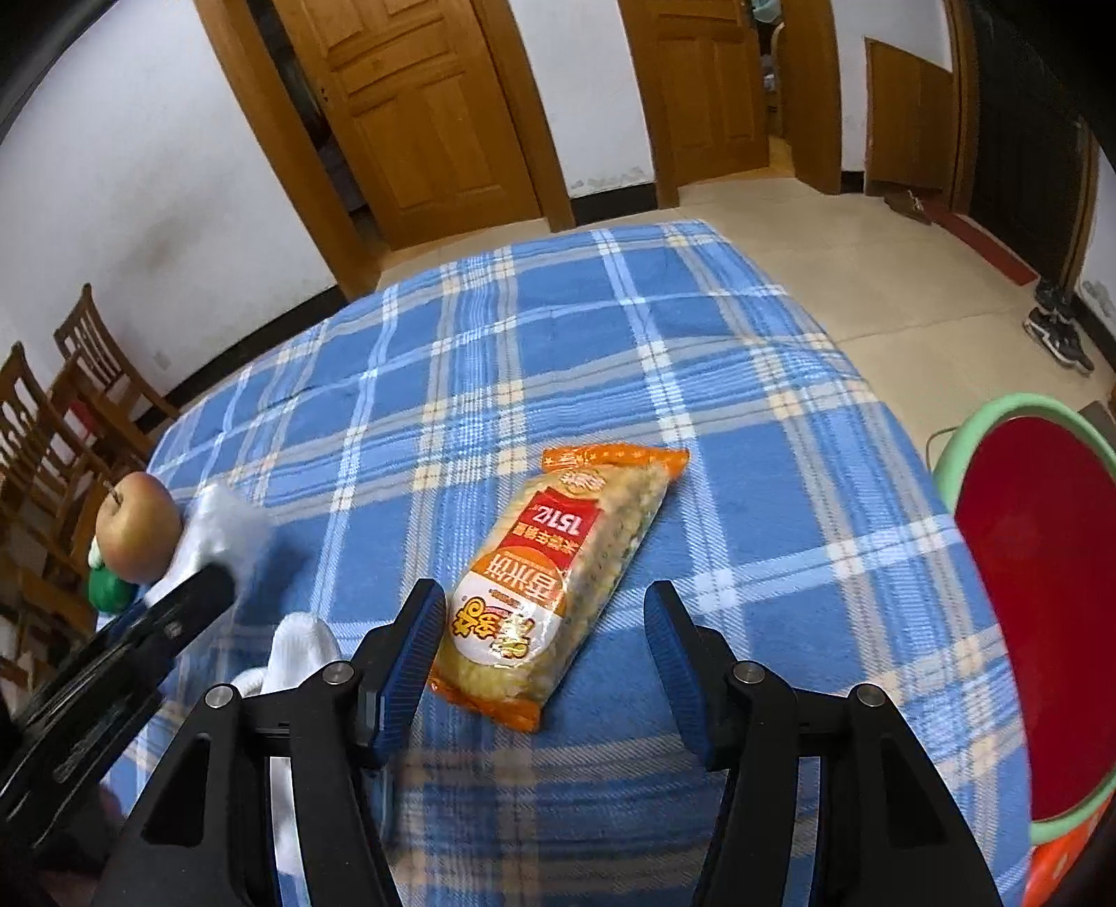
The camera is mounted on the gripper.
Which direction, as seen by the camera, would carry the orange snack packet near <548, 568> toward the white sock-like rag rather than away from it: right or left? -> left
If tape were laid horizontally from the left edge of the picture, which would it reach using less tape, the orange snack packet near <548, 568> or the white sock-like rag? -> the white sock-like rag
